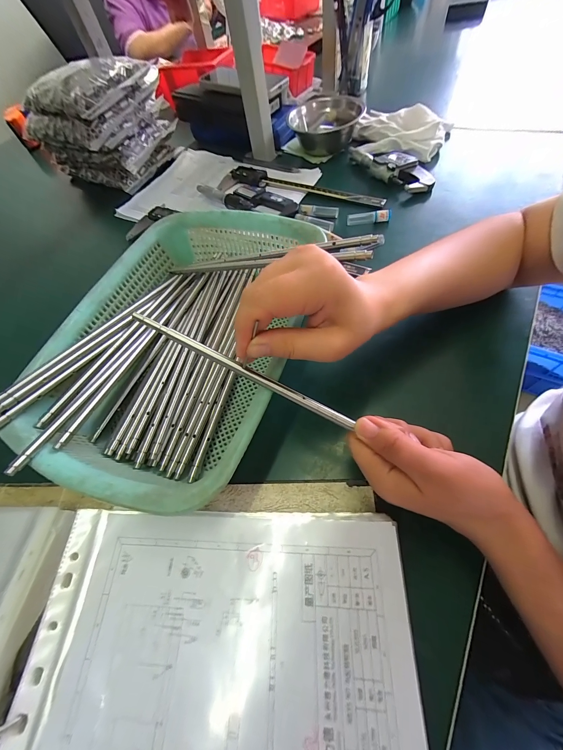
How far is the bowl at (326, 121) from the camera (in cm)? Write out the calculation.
Opposite edges: (289, 114), (363, 114)
Real span ≈ 13.0 cm
Apparent span = 363 - 289 = 74 px
Focal length ≈ 280 px
Distance = focal length × real span / apparent span = 280 × 13.0 / 74 = 49.2 cm
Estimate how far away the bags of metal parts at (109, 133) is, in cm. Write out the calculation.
Opposite edges: (24, 125), (175, 125)
Real span ≈ 27.1 cm
Apparent span = 175 - 24 = 151 px
Distance = focal length × real span / apparent span = 280 × 27.1 / 151 = 50.3 cm
